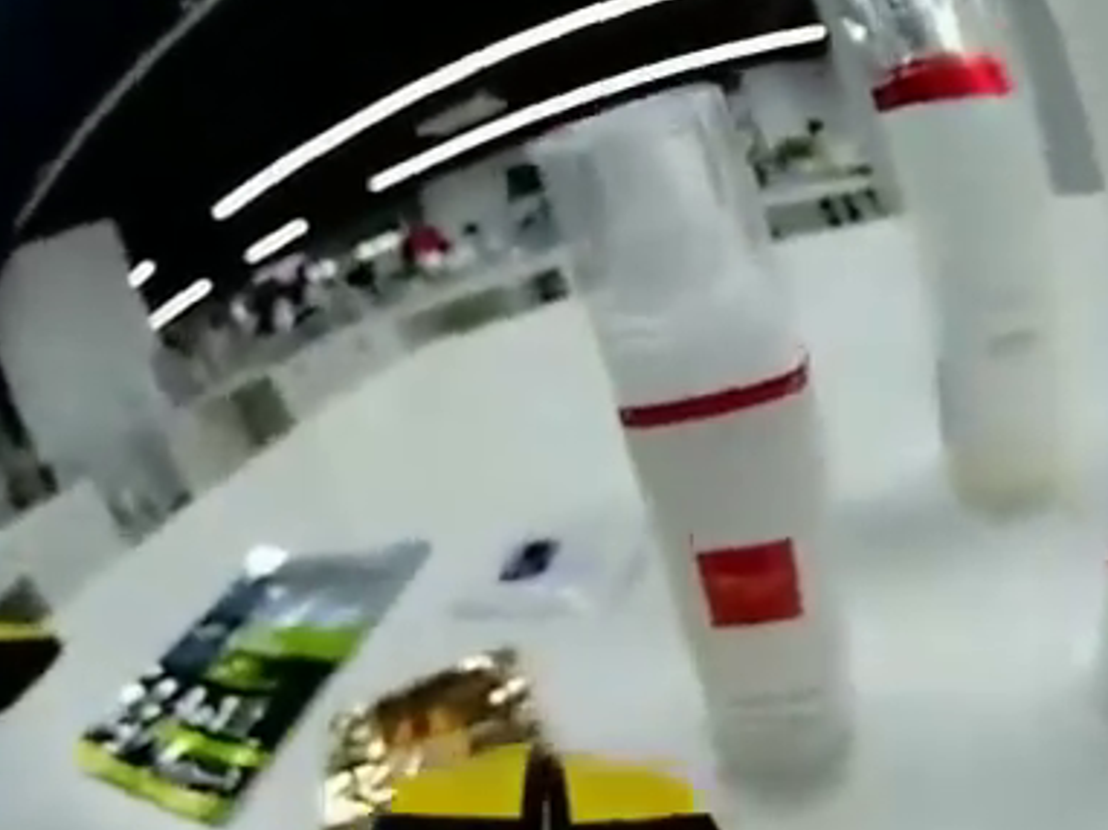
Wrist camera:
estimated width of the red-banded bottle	2.8 cm
